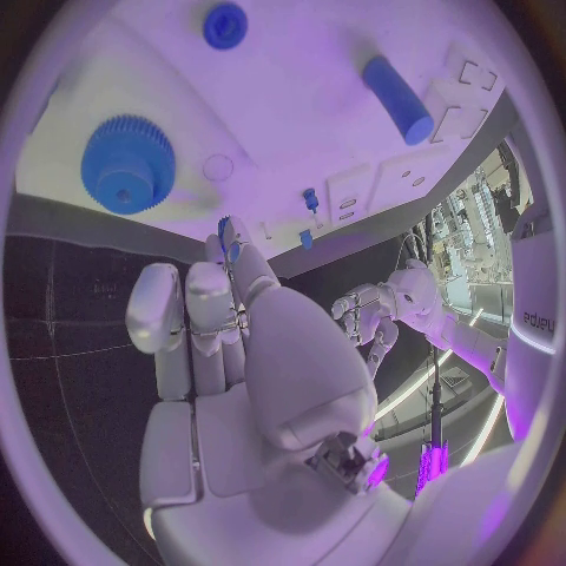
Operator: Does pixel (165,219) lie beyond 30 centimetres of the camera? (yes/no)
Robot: no
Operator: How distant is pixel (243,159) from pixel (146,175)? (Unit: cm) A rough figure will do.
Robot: 7 centimetres
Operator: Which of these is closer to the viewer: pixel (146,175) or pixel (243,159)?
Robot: pixel (146,175)
